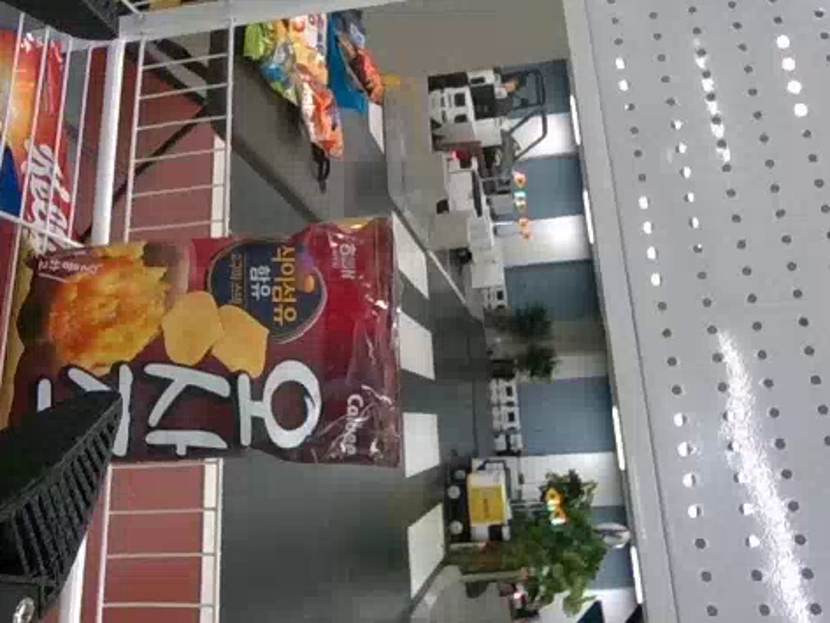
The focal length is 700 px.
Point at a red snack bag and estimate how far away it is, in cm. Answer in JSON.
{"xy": [234, 343], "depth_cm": 39.1}
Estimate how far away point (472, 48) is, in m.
2.443
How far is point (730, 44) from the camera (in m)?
0.441
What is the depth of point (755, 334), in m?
0.390
